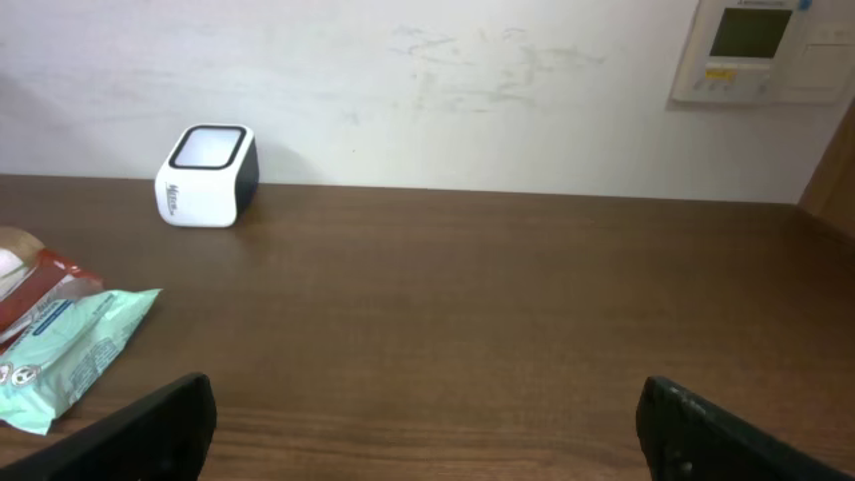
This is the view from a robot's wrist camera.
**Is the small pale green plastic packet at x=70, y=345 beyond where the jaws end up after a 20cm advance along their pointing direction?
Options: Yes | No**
No

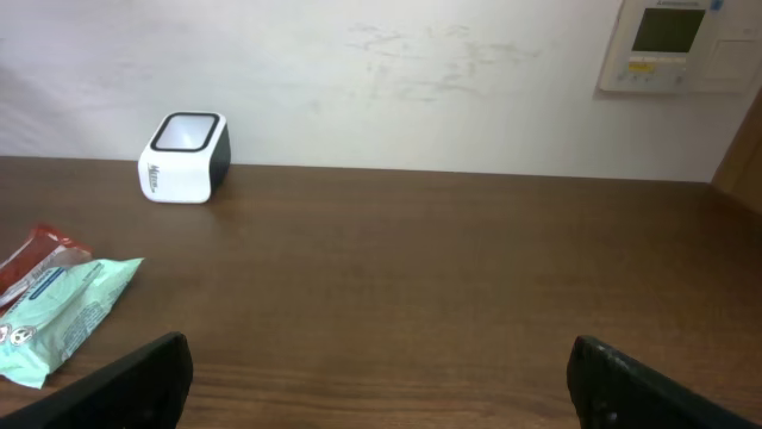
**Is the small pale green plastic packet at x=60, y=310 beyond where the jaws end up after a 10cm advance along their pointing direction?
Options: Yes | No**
Yes

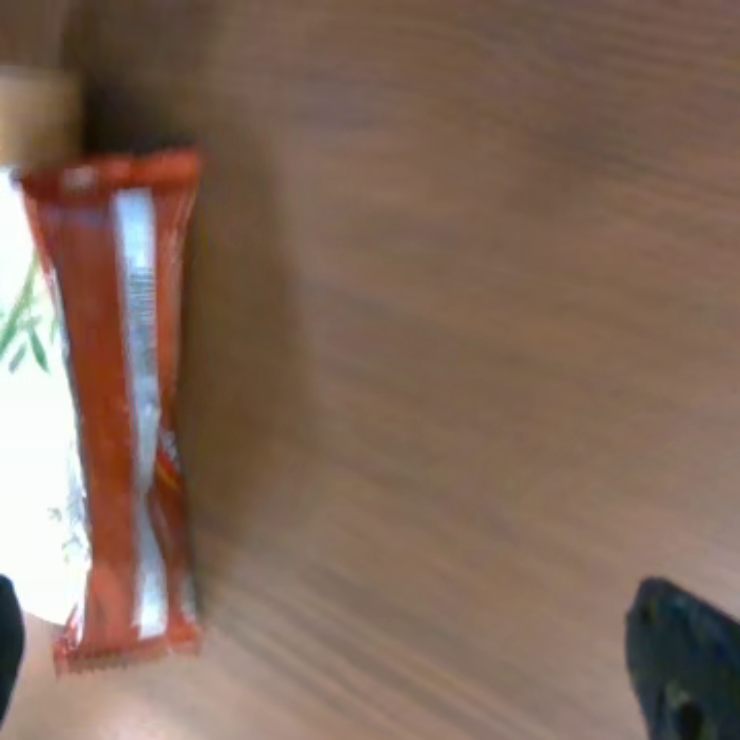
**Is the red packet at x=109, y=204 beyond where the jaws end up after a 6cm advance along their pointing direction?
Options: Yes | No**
Yes

